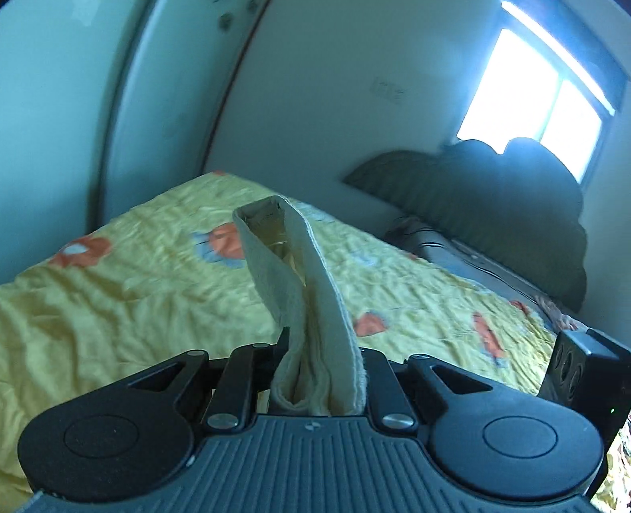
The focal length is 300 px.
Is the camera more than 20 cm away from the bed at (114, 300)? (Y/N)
Y
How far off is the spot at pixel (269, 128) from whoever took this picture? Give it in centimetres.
141.2 cm
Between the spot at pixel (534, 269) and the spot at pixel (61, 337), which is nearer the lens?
the spot at pixel (61, 337)
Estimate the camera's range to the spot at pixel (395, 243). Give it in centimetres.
139.8 cm
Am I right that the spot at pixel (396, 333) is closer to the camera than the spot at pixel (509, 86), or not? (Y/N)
Y
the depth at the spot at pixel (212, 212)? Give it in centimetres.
53.8 cm
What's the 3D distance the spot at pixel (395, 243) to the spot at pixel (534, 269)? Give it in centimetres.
107.2 cm
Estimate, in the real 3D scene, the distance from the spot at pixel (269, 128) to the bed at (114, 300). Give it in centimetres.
133.9 cm
